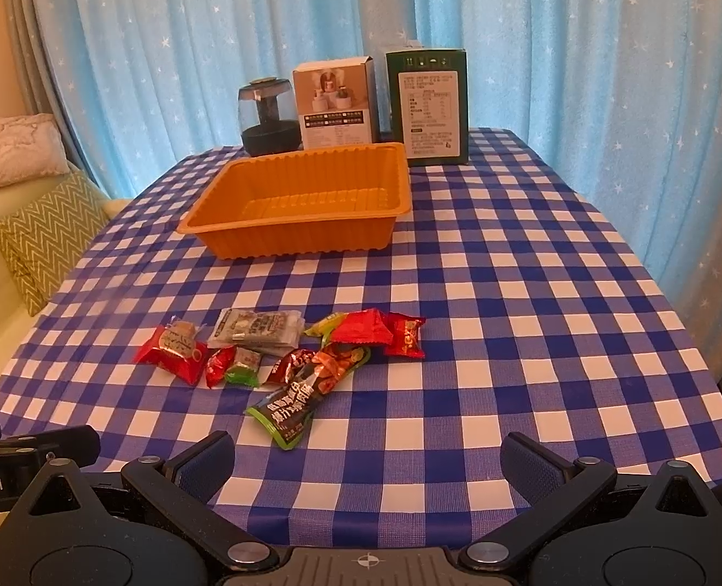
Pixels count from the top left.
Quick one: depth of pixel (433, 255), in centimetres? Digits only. 46.1
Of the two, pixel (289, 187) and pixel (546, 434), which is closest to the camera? pixel (546, 434)
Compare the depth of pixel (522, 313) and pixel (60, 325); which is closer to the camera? pixel (522, 313)
